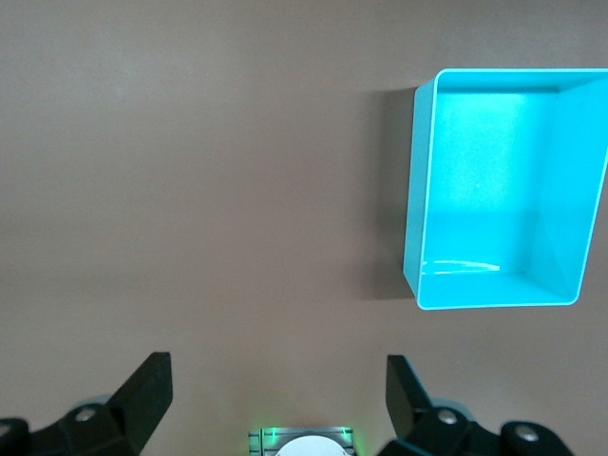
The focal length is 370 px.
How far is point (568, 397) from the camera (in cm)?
66.0
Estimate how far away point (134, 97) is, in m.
0.501
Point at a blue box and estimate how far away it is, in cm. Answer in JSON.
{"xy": [509, 142], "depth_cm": 54.5}
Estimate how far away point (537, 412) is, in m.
0.666
